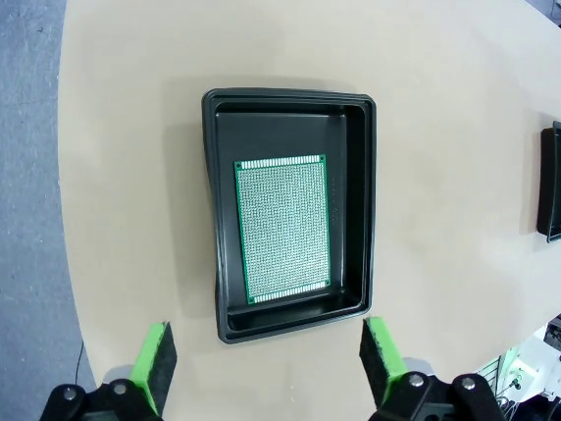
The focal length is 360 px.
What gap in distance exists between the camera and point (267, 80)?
0.895 feet

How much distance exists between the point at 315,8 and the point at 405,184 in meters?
0.190

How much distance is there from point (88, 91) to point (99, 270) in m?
0.134

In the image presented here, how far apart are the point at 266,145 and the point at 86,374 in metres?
1.223

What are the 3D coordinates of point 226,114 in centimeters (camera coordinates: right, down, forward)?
(-4.1, -7.4, 26.2)

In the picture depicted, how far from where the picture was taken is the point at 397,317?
36.6 centimetres

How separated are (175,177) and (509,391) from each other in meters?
0.995

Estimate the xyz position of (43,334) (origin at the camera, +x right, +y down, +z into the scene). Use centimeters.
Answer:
(-81.7, 42.6, 98.0)

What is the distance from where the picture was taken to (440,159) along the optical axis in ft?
1.172

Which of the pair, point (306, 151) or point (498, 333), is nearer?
point (306, 151)

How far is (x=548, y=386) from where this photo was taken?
0.642 meters

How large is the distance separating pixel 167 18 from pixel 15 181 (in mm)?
993

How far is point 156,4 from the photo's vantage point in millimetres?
229

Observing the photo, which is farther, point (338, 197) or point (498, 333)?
point (498, 333)

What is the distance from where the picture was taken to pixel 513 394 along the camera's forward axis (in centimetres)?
73.5

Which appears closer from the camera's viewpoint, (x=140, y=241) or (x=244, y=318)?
(x=140, y=241)

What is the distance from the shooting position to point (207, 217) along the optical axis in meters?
0.271

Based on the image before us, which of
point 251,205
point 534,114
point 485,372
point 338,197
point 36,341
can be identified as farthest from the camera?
point 36,341

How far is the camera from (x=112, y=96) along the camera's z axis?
230 millimetres

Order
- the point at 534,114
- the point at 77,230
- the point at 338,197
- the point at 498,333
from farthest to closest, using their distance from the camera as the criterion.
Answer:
1. the point at 498,333
2. the point at 534,114
3. the point at 338,197
4. the point at 77,230

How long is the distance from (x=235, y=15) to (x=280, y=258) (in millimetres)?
205

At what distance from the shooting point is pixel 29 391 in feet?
3.189

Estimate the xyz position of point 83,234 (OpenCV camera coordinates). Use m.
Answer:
(-0.146, 0.017, 0.236)
